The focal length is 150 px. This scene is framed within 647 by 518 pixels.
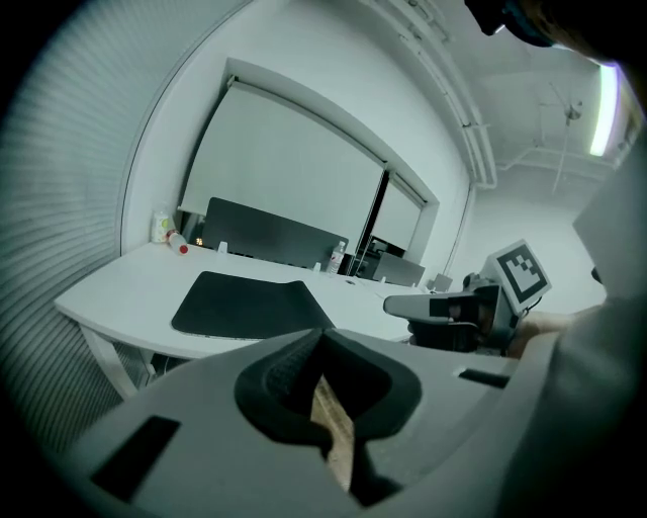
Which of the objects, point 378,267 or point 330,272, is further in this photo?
point 378,267

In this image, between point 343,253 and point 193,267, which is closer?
point 193,267

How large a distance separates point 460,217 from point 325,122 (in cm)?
257.1

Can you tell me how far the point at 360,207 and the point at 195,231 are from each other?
1.440 meters

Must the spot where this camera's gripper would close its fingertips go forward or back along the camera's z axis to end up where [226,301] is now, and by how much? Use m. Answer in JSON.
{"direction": "forward", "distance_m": 0.256}

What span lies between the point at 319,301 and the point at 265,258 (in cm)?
39.7

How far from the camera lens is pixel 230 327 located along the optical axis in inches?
11.54

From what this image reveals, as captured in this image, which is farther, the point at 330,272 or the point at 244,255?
the point at 330,272

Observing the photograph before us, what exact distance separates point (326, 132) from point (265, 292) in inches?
41.14

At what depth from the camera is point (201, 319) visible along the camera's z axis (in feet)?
0.895

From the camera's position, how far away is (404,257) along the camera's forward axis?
178.7 centimetres

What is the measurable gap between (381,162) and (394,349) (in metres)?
1.431

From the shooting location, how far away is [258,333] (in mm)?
313

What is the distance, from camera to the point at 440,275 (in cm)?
184.4

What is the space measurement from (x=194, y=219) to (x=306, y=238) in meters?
1.062

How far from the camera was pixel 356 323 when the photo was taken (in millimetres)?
504

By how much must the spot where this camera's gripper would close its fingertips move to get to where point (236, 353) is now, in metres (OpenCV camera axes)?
(-0.054, -0.002, -0.044)

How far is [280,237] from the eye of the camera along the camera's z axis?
78.1cm

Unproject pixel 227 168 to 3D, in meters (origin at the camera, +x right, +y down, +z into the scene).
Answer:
(-0.522, -0.483, 0.696)

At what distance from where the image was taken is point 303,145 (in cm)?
83.1

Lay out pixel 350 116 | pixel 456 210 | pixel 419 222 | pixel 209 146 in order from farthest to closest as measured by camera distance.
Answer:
1. pixel 456 210
2. pixel 419 222
3. pixel 350 116
4. pixel 209 146

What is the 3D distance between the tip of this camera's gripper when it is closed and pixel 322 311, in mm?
386

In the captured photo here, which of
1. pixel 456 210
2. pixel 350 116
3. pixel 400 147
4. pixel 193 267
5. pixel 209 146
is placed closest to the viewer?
pixel 193 267

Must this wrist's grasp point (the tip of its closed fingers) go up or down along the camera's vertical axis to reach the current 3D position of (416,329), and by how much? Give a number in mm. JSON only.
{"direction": "down", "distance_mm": 44}

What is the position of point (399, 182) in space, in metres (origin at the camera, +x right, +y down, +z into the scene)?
(0.765, -0.732, 1.343)

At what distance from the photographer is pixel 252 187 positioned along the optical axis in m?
0.790

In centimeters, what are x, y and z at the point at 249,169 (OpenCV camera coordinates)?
(-41.6, -49.1, 74.9)
